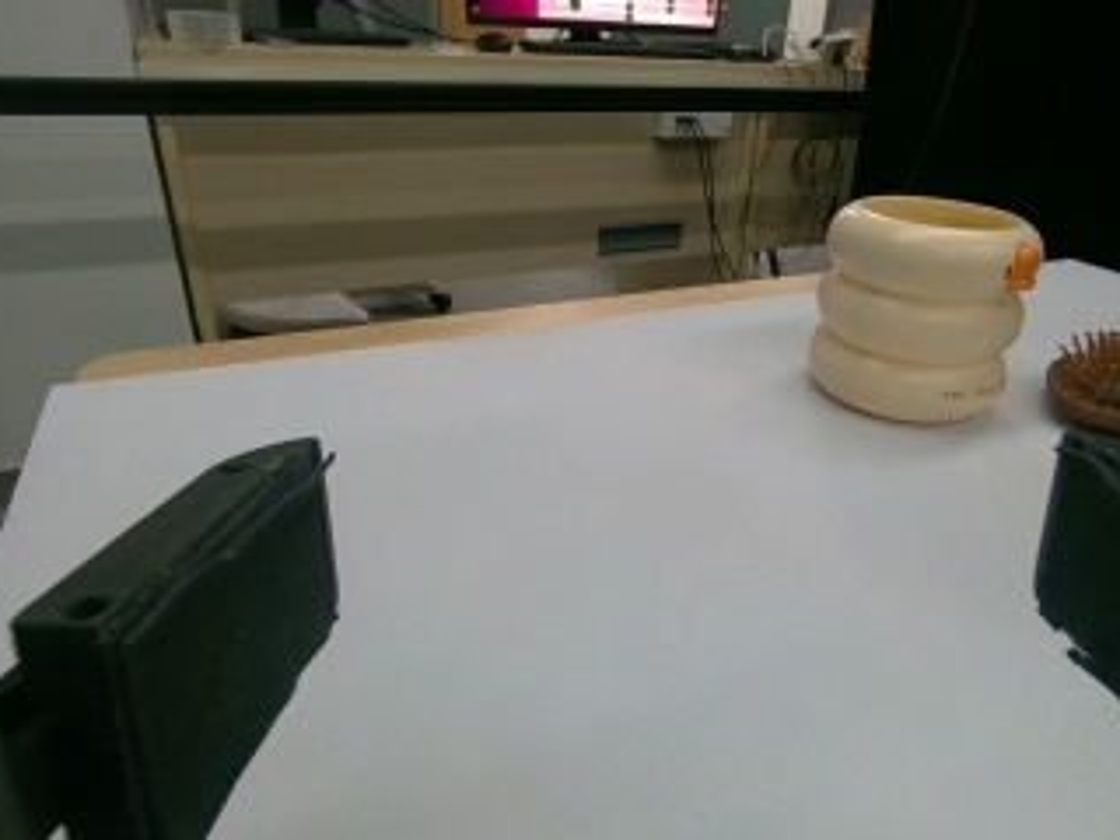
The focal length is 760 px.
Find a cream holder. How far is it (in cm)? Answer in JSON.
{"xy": [936, 257], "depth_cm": 34.3}
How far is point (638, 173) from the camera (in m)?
1.62
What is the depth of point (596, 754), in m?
0.20
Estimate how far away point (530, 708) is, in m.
0.22
